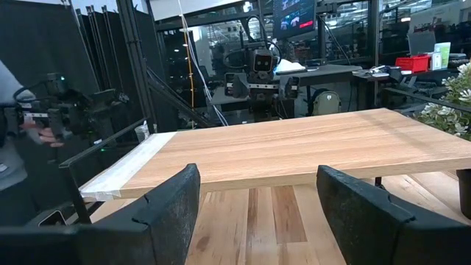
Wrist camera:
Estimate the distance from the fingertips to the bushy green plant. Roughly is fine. about 12 in
